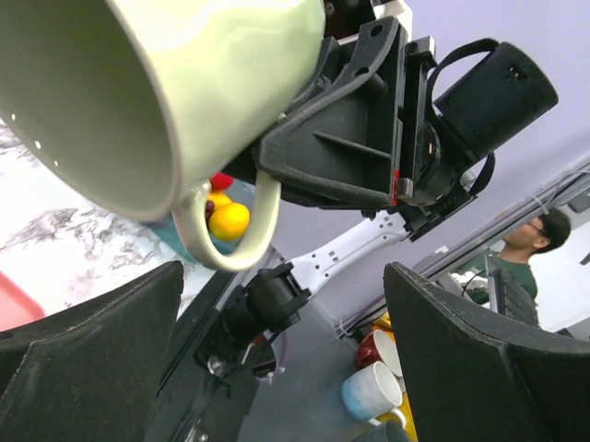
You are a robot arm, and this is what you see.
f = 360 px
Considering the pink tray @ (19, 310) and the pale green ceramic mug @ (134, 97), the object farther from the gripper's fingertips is the pink tray.
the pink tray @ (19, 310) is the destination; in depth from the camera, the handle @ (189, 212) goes farther
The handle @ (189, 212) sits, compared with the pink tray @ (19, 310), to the right in the photo.
